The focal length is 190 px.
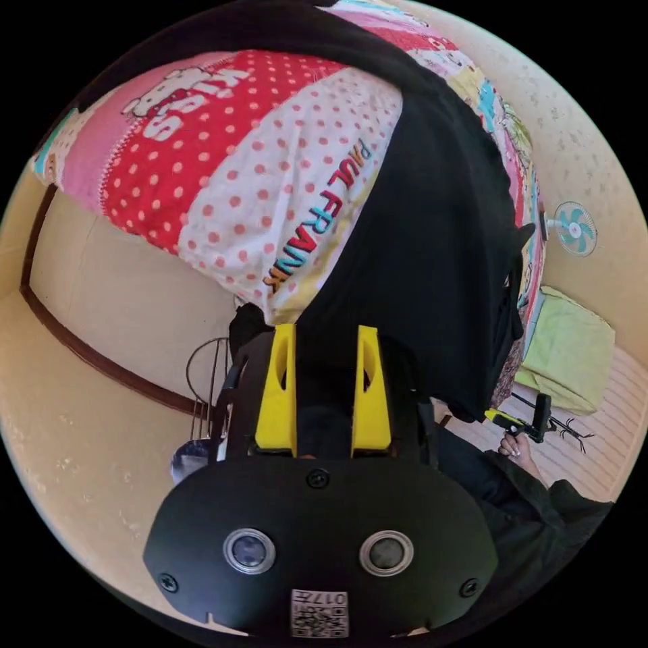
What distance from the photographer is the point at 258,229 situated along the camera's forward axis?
13.6 cm

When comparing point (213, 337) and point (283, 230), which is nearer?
point (283, 230)

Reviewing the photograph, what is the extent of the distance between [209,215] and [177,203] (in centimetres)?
3.1

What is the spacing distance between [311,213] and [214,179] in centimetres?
8.7

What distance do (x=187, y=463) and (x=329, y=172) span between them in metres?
0.586

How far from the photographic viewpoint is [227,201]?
11.6 centimetres

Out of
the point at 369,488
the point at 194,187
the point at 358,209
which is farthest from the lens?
the point at 358,209

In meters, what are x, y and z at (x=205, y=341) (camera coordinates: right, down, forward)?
(-0.567, 0.055, 0.775)

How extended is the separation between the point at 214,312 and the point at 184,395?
46.9cm

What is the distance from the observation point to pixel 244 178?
0.370 ft

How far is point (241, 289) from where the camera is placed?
177 mm

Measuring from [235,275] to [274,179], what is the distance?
9.1cm

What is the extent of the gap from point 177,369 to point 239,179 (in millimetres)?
952

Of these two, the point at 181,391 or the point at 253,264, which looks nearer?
the point at 253,264

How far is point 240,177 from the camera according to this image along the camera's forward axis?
0.364 feet

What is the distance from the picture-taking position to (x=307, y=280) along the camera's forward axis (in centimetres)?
17.7

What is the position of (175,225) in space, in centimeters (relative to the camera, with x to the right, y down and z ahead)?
(-12.8, -8.7, 11.4)

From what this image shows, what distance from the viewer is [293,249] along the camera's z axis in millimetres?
154

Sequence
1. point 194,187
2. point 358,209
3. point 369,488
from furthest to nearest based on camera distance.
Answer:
point 358,209
point 194,187
point 369,488

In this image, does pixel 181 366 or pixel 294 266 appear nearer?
pixel 294 266

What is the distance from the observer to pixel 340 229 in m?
0.162

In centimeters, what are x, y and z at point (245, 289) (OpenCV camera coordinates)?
(-8.2, -4.0, 17.6)

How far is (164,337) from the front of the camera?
67.0 cm
